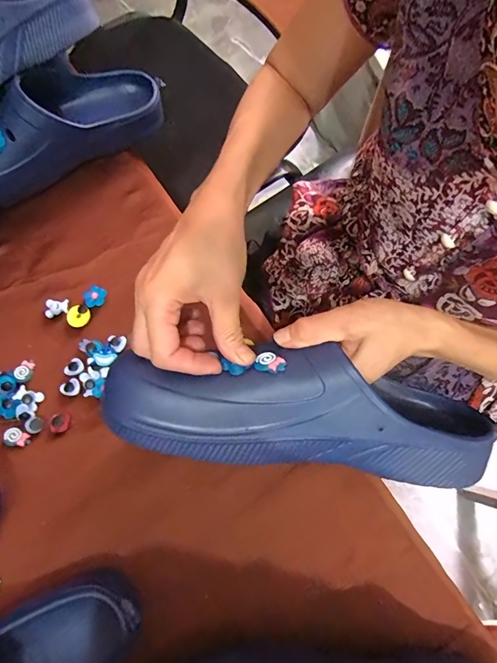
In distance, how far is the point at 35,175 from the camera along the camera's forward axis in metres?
0.45

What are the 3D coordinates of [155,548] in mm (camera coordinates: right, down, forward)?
(-88, 206, 351)

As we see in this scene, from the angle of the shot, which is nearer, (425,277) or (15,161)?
(425,277)

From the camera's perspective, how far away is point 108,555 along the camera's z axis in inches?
13.68

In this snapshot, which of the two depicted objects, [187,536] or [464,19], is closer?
[464,19]

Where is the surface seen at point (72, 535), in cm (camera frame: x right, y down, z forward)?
(-16.7, 19.3, 35.0)

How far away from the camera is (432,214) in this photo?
277mm

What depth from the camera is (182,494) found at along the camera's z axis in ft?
1.21

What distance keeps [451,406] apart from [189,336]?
24.2 cm

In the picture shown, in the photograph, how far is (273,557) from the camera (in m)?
0.35

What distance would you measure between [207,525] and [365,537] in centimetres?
15.1

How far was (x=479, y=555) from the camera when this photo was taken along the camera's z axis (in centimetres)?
93.0

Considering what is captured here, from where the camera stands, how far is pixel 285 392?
0.26 m

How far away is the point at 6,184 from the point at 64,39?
0.557 feet

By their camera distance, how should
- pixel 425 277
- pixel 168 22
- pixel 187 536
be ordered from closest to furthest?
1. pixel 425 277
2. pixel 187 536
3. pixel 168 22

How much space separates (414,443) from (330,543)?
0.510 ft

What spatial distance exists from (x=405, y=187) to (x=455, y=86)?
70 mm

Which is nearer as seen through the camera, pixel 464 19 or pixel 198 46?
pixel 464 19

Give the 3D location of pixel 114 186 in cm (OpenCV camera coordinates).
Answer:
(-16.9, -18.2, 46.3)

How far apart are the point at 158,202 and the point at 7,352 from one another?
0.24 metres

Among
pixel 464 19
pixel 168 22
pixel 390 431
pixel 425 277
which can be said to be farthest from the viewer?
pixel 168 22

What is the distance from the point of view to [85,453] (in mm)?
367

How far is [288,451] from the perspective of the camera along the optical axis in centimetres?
26.5
